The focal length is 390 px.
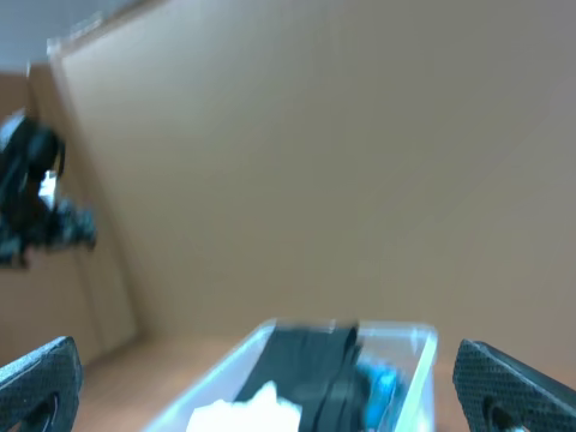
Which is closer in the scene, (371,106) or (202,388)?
(202,388)

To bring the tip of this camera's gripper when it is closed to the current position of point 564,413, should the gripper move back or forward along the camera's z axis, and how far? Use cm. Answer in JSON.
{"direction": "back", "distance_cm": 3.1}

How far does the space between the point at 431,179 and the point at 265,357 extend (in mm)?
374

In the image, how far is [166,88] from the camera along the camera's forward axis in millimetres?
853

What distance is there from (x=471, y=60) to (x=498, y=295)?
1.170ft

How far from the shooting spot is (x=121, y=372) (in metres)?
0.899

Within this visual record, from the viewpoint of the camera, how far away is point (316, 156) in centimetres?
71.3

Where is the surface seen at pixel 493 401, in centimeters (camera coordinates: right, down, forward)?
(4.3, 3.9, 8.2)

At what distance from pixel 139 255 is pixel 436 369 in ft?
2.538

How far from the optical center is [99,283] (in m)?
1.076

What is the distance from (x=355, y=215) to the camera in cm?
70.1

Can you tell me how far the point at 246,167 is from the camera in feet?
2.610

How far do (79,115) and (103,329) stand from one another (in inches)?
23.31

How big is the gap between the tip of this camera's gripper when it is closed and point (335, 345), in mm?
460

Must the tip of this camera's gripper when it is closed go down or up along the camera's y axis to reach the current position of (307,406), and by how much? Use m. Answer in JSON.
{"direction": "down", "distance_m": 0.176}

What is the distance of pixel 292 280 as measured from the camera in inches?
31.79

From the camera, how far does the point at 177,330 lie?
1046 mm

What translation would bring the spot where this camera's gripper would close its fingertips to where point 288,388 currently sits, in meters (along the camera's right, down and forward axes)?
(0.003, 0.178, 0.384)

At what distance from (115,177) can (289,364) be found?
2.430ft

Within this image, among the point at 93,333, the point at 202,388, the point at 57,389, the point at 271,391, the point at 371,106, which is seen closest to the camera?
the point at 57,389

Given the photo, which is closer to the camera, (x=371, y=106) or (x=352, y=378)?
(x=352, y=378)

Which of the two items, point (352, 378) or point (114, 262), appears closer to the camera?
point (352, 378)

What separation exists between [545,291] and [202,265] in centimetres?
68.4

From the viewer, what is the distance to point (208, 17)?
753mm

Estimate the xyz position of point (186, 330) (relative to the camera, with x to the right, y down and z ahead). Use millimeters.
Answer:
(-269, 304, 1024)

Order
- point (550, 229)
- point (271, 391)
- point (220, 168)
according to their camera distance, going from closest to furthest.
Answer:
point (271, 391) < point (550, 229) < point (220, 168)

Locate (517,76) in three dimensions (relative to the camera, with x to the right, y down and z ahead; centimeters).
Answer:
(31.2, -19.0, 53.3)
